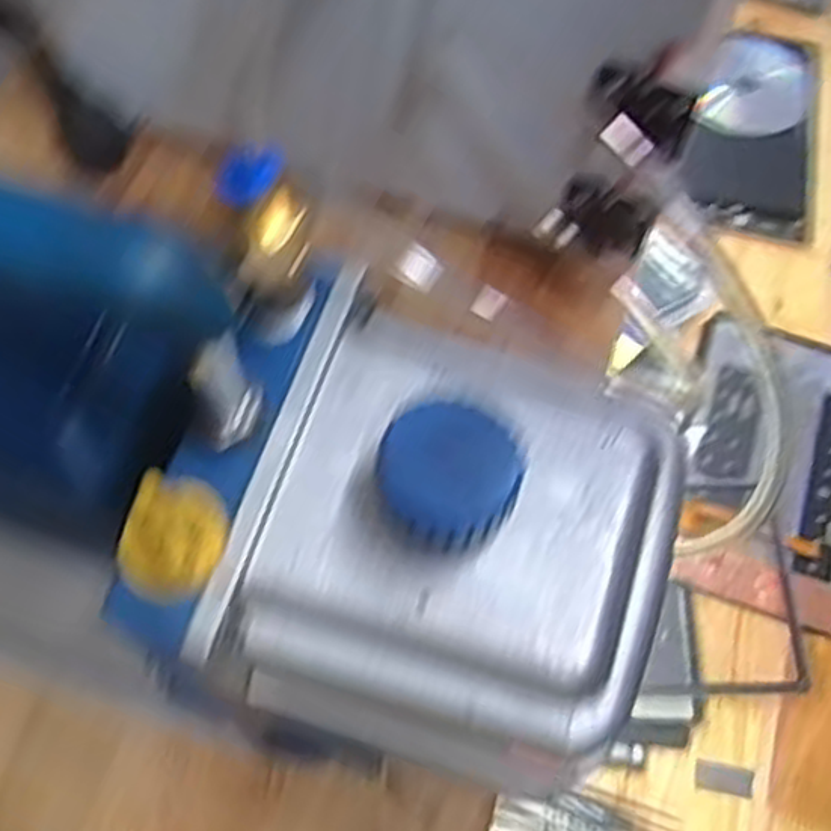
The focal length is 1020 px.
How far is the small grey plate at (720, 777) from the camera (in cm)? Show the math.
Opposite edges: (694, 773), (753, 784)
Physical size: about 3.8 cm
Size in the image = sqrt((753 - 694)^2 + (784 - 773)^2) = 60 px
Distance from the camera = focal length * physical size / size in the image = 1020 * 3.8 / 60 = 64.6 cm
